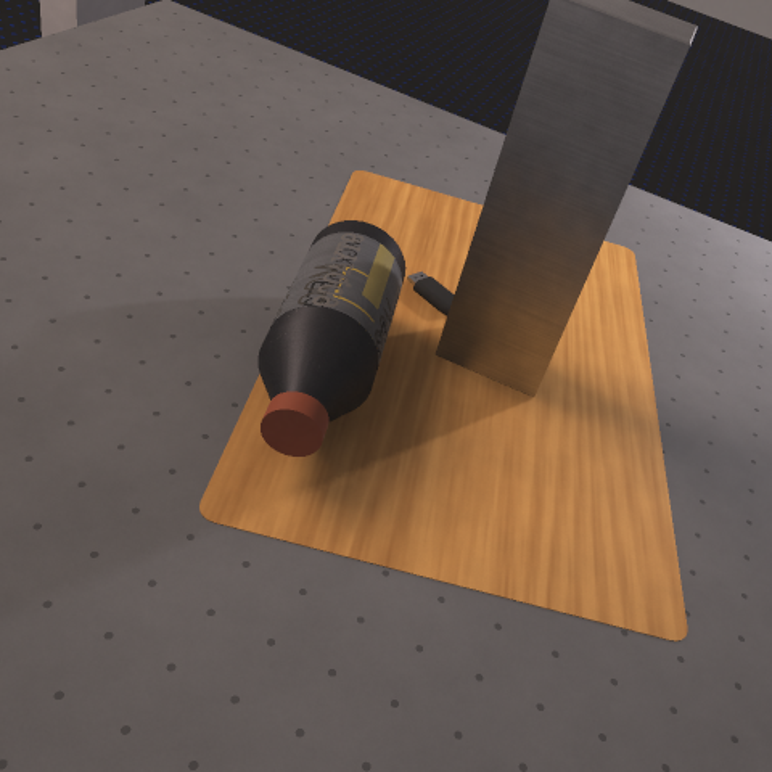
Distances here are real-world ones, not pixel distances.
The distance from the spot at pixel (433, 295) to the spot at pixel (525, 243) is 11.1 cm.
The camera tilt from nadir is 50°.
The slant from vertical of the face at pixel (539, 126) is 0°.
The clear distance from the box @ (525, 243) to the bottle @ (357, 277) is 3.1 cm.
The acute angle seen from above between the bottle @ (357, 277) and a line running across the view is 80°.
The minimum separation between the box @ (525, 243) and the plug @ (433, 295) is 0.8 cm.
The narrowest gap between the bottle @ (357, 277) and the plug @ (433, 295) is 3.4 cm.
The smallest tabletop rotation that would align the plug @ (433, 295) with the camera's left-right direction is 48°.
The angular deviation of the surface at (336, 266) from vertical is 78°.
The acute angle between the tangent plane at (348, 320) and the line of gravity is 71°.
